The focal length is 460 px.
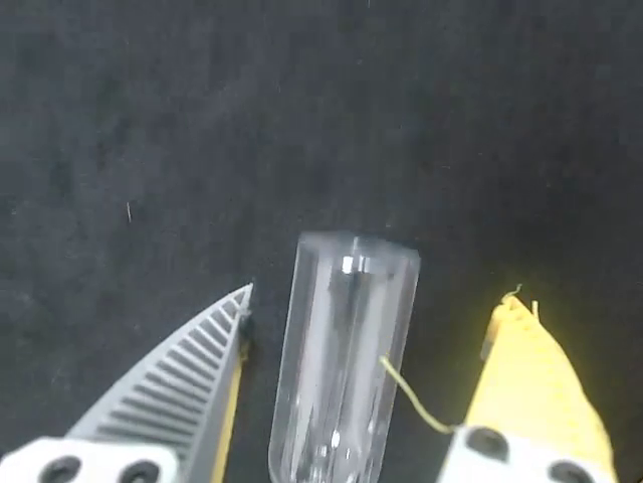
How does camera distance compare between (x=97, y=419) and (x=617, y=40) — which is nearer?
(x=97, y=419)

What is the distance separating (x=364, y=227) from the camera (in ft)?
0.56

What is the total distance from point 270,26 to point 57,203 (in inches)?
3.92

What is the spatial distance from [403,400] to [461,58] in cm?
13.2

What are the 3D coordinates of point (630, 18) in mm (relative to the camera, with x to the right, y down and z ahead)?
(116, -78, 164)

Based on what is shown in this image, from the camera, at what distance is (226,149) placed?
0.17m

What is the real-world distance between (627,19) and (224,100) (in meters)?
0.15

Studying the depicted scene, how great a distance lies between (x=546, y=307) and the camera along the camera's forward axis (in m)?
0.18

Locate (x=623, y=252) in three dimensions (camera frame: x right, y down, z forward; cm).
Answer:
(12.1, 0.6, 17.8)

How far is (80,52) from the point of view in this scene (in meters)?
0.16

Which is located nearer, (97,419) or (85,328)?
(97,419)

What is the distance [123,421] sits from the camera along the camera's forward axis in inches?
3.25

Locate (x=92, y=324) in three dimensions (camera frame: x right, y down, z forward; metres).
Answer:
(-0.083, 0.034, 0.175)

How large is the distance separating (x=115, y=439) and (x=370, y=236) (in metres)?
0.12

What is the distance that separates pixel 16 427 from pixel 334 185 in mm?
156

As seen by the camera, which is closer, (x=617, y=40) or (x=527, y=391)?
(x=527, y=391)

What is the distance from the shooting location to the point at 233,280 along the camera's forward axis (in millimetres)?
174

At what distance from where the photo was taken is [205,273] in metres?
0.17

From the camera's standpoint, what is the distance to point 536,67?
0.542ft

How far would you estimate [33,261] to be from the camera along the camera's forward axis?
170 mm

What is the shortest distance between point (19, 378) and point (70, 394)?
0.066ft
